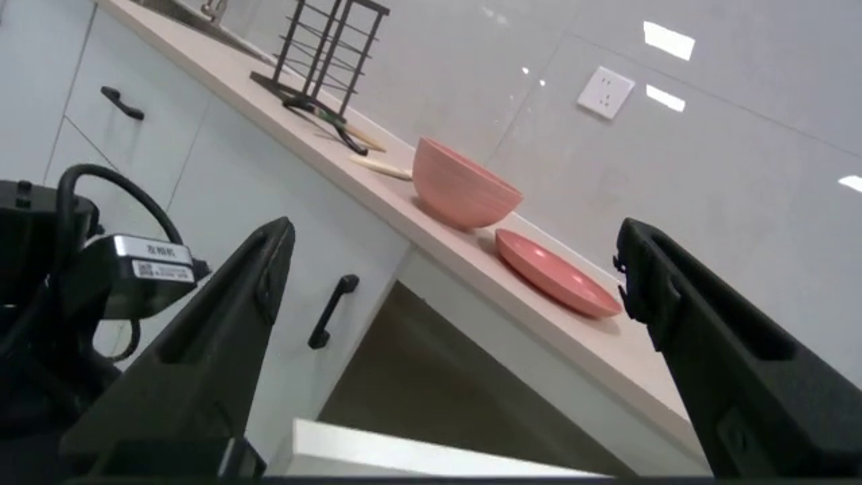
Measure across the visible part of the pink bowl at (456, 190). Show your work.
Actual size ~ 12.0 cm
Edge pixels: (414, 166), (502, 217)
Apparent size = sqrt((502 - 414)**2 + (217 - 166)**2) = 102 px
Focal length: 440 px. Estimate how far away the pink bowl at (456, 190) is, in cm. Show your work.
Distance = focal length * actual size / apparent size = 440 * 12.0 / 102 = 51.8 cm
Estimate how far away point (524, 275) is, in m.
0.468
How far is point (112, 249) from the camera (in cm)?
20.0
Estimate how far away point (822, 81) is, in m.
0.745
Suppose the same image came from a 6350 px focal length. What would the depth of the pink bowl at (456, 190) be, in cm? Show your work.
Distance = focal length * actual size / apparent size = 6350 * 12.0 / 102 = 747.1 cm
